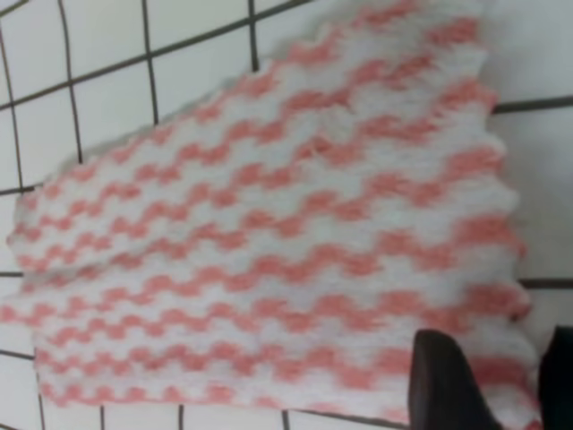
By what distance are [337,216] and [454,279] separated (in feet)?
0.119

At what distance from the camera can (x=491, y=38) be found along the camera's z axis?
12.7 centimetres

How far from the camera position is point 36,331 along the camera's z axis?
0.234 meters

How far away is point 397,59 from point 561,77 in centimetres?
3.9

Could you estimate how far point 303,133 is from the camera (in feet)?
0.516

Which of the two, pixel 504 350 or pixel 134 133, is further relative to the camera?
pixel 134 133

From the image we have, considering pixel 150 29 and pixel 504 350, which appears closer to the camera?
pixel 504 350

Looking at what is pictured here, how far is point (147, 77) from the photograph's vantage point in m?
0.194

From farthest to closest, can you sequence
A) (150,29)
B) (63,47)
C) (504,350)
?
1. (63,47)
2. (150,29)
3. (504,350)

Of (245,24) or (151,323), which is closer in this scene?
(245,24)

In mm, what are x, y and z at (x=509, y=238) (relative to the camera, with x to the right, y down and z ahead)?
(54, 2, 128)

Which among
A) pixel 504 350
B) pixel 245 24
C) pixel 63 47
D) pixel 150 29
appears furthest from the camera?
pixel 63 47

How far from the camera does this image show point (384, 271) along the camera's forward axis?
0.146 metres

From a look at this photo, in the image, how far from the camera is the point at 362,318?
0.493ft

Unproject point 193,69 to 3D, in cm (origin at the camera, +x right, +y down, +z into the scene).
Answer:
(-2.8, -5.4, 18.1)

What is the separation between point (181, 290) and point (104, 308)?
0.039 m

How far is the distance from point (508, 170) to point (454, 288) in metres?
0.031

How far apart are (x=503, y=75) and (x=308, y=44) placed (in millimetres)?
54

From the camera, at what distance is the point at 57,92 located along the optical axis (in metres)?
0.225

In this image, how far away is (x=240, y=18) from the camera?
0.551ft

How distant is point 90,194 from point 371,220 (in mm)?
119

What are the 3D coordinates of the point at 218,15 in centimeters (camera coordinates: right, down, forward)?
(-1.9, -6.8, 17.3)

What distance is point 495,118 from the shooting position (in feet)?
0.421
